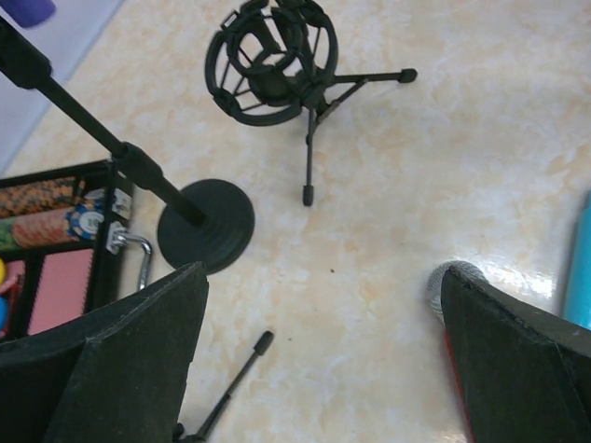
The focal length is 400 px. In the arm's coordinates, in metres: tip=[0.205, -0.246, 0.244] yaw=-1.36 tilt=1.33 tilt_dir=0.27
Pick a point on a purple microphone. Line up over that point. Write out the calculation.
Purple microphone: pixel (26, 19)
Where the gripper would land: (383, 358)
Offset right in the image ≈ -0.172 m
Offset up in the image ≈ 0.164 m
Image right, in the arm's axes = (cos(yaw), sin(yaw)) = (cos(-1.36), sin(-1.36)) = (0.209, -0.978)
Image up, in the arm's axes = (-sin(yaw), cos(yaw)) = (0.978, 0.209)
Move = offset right × image right + offset up × image up = -0.172 × (0.209, -0.978) + 0.164 × (0.978, 0.209) = (0.124, 0.202) m
Goal = tip + move = (0.205, -0.246) + (0.124, 0.202) = (0.329, -0.044) m
Distance to move = √(0.124² + 0.202²) = 0.237 m
Lined up to begin with (within 0.02 m)? 0.237 ≥ 0.02, so no
